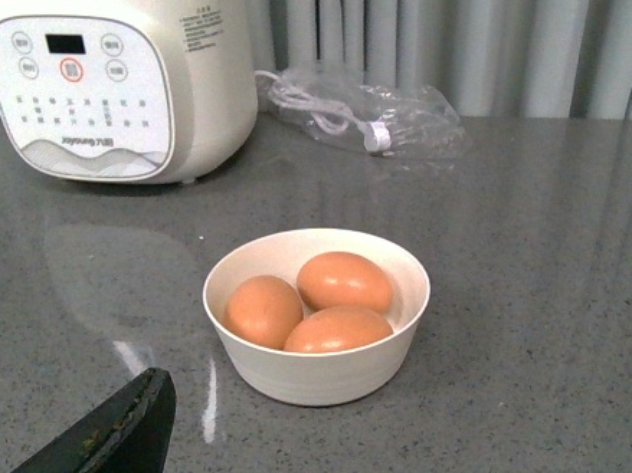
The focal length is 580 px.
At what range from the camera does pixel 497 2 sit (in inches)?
25.76

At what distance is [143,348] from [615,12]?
639 mm

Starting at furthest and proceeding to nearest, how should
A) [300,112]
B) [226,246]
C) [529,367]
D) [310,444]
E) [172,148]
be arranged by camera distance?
[300,112]
[172,148]
[226,246]
[529,367]
[310,444]

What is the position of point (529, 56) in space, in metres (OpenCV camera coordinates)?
(0.263, -0.222, 0.698)

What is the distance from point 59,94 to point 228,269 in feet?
0.830

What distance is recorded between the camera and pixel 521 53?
70.2cm

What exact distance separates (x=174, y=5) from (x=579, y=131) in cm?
47.7

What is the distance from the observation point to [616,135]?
649mm

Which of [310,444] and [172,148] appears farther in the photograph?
[172,148]

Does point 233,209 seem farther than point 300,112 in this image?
No

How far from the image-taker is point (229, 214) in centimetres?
48.2

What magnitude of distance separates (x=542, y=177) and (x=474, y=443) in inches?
13.88

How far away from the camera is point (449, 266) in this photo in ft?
1.323

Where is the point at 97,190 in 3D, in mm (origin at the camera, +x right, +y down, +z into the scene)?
(-197, -41, 531)

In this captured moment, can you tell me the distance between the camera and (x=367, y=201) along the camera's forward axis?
19.73 inches

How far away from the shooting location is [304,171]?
56.2 cm

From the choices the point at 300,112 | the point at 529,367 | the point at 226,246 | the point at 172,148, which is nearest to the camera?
the point at 529,367

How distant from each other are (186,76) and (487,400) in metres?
0.339

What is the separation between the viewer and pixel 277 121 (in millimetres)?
705

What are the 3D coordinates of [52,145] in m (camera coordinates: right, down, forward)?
(-0.219, -0.075, 0.492)

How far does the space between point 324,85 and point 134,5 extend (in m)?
0.285

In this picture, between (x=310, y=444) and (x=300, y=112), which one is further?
(x=300, y=112)

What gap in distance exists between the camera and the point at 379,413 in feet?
0.927
